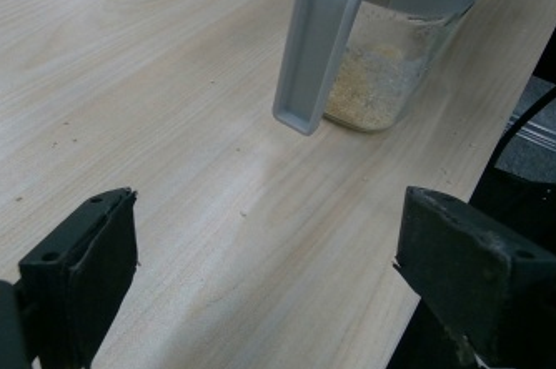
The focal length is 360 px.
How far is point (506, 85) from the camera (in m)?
0.228
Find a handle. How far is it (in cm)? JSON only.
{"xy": [327, 4], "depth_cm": 12.6}
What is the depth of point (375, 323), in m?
0.140
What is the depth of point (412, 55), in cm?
15.7
